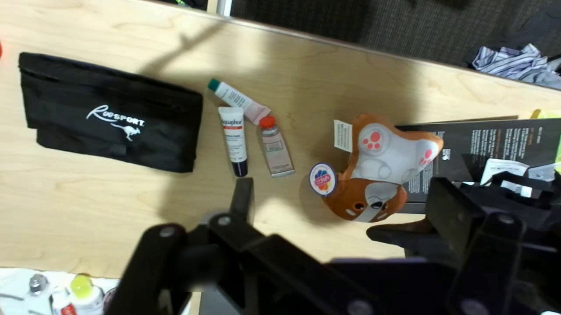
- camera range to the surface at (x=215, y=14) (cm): 30
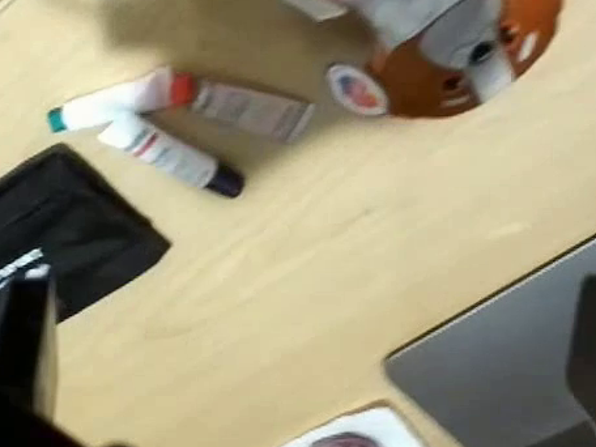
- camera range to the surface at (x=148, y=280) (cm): 58
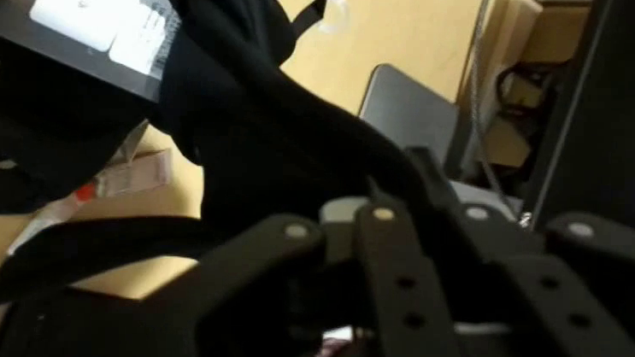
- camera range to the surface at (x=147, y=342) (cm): 9
